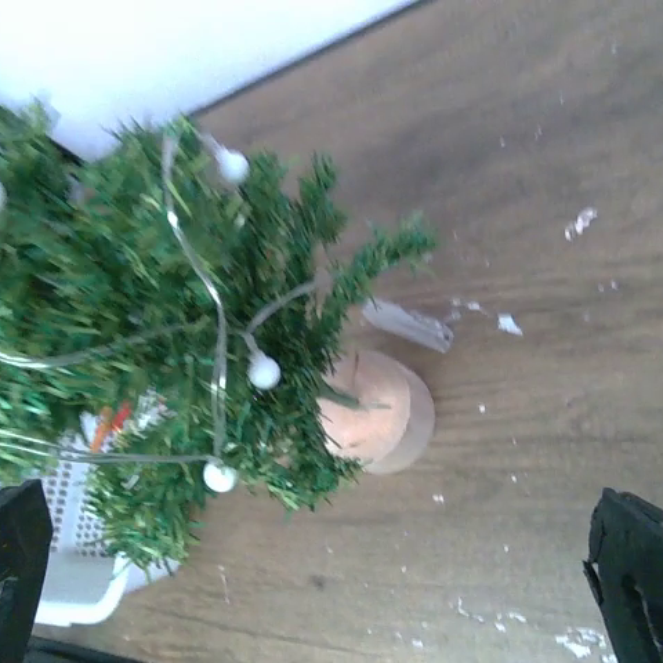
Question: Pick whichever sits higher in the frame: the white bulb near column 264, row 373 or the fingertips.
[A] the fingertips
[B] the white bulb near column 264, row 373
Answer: [B]

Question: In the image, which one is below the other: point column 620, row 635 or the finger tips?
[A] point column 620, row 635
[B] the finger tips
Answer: [A]

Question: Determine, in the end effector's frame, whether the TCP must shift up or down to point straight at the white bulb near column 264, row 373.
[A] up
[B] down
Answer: [B]

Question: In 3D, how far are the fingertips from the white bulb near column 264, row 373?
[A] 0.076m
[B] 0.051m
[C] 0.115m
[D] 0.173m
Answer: [D]

